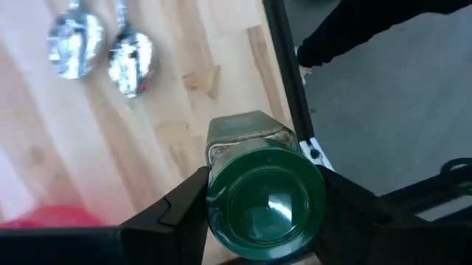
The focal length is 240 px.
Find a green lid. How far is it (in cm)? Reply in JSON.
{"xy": [266, 198], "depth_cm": 8.6}
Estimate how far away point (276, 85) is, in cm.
24.9
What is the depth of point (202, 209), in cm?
8.0
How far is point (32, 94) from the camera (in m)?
0.215
